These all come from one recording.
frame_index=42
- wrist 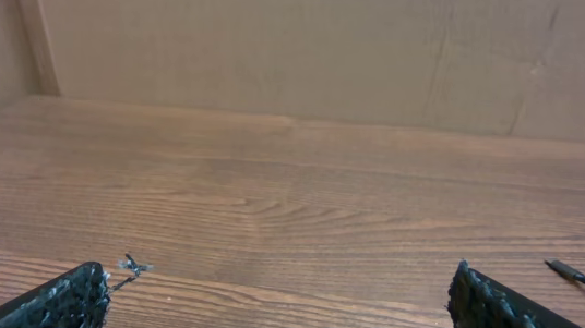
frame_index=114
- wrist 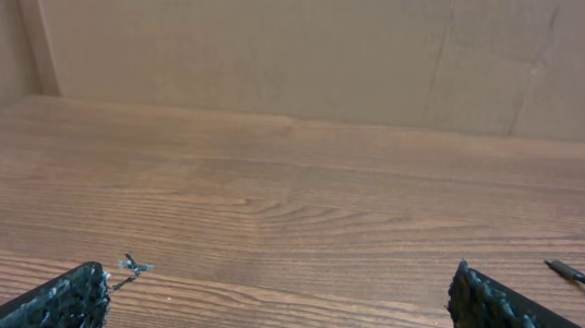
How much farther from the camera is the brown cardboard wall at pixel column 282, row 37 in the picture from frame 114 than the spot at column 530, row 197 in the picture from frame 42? 12.3 cm
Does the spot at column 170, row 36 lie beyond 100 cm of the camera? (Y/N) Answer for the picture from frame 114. N
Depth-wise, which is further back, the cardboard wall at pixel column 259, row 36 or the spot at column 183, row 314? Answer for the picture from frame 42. the cardboard wall at pixel column 259, row 36
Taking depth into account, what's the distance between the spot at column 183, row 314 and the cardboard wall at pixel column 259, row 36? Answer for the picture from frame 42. approximately 43.9 cm
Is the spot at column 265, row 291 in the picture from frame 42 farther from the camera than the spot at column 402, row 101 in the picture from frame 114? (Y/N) N
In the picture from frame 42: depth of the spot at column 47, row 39 approximately 61.0 cm
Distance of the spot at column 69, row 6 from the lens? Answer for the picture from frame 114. approximately 57.8 cm
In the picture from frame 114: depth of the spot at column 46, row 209 approximately 37.6 cm
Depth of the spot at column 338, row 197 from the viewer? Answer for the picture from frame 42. approximately 42.5 cm
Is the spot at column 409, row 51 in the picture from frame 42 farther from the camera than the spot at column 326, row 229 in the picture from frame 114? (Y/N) Y
